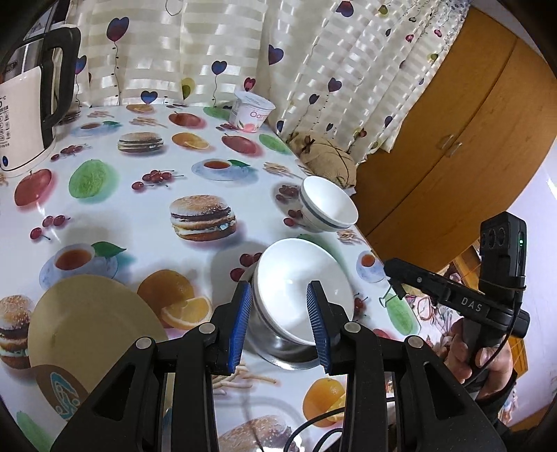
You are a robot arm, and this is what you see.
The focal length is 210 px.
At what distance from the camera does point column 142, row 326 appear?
14.3 cm or so.
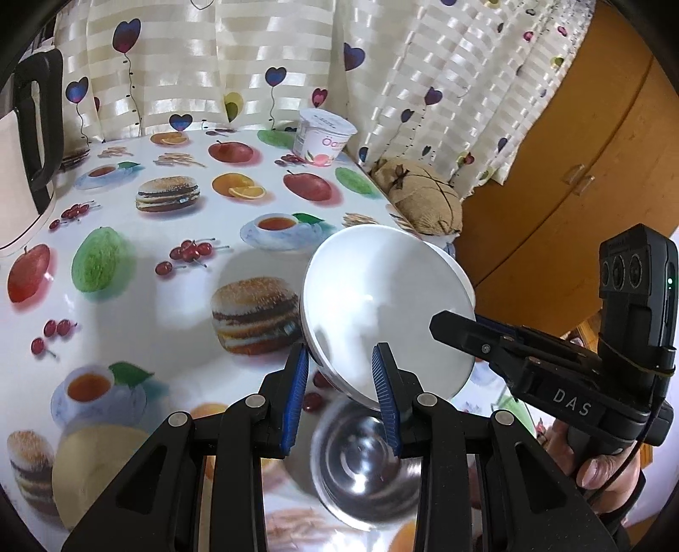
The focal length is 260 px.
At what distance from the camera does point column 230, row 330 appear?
22.4 cm or so.
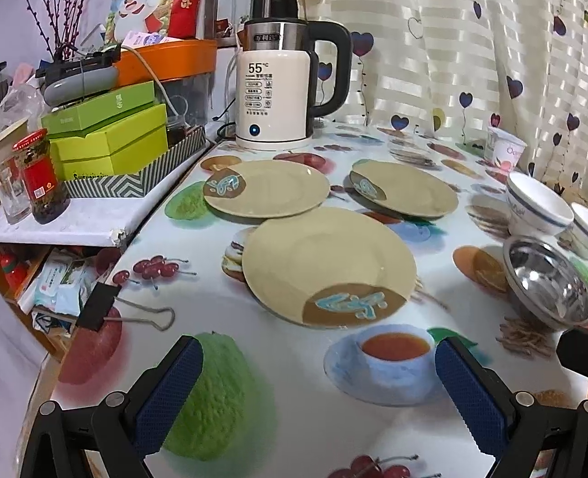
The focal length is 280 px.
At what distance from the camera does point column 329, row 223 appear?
27.9 cm or so.
